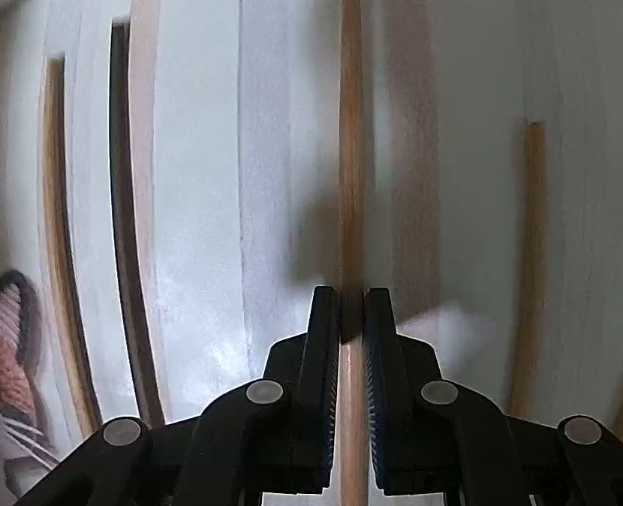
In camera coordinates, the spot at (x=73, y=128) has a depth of 4.4 in.
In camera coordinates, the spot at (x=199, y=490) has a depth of 2.2 in.
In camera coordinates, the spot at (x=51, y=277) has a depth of 4.7 in.
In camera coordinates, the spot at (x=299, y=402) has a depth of 3.1 in.
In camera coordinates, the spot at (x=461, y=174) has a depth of 4.0 in.
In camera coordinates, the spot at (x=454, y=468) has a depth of 2.4 in.
